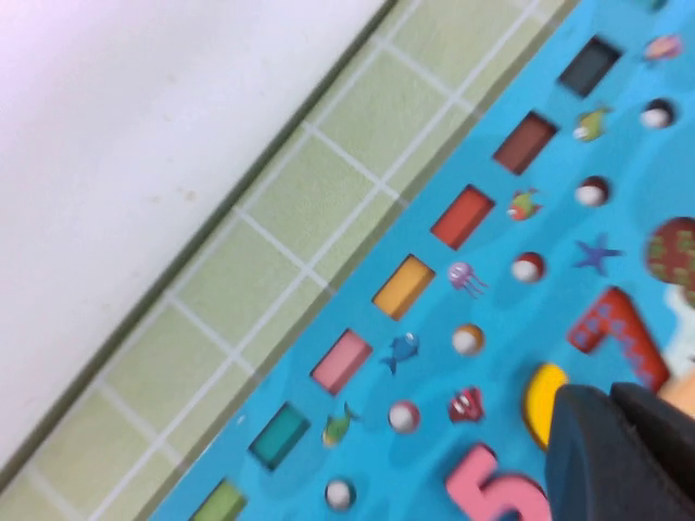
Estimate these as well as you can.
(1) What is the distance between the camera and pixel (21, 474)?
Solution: 0.282 metres
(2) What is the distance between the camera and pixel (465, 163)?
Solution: 0.258 metres
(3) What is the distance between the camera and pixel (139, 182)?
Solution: 0.270 metres
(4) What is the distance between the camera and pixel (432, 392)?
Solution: 0.247 metres
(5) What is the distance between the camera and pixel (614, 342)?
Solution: 0.239 metres
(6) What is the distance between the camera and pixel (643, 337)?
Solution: 0.238 metres
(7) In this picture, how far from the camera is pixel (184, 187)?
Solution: 0.278 metres
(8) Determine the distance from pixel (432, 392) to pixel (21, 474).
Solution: 0.179 metres
